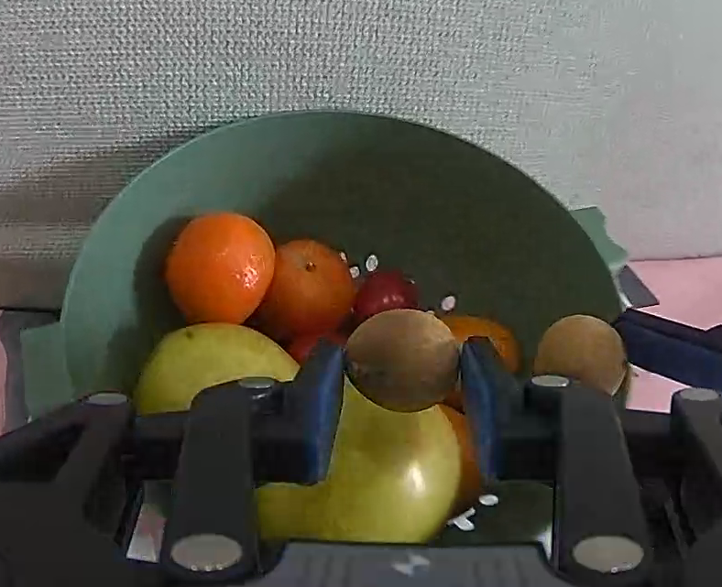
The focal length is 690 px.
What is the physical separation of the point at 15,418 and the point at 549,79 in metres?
0.28

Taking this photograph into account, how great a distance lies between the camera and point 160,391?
22.5 centimetres

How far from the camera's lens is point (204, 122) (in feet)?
0.90

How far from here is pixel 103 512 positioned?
7.9cm

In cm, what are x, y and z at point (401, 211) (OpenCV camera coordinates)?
(1.9, -3.7, 30.8)

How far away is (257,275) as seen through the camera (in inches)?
10.53

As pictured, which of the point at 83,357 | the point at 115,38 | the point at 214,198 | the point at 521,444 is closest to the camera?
the point at 521,444

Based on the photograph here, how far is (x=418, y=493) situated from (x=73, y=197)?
0.20m

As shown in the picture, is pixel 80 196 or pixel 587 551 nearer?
pixel 587 551

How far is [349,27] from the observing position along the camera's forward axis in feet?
0.87

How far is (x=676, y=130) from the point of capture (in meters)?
0.34

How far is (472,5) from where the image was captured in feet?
0.89

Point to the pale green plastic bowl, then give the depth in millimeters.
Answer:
(368,167), 295 millimeters

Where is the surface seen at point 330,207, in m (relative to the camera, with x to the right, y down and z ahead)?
(-0.014, -0.039, 0.307)

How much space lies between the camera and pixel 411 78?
284 mm

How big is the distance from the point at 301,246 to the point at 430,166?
6.6cm

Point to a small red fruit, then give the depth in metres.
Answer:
(386, 290), 0.305 metres

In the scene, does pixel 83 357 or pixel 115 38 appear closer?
pixel 83 357

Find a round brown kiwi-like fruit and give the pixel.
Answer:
(403, 360)

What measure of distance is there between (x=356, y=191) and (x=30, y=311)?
172mm
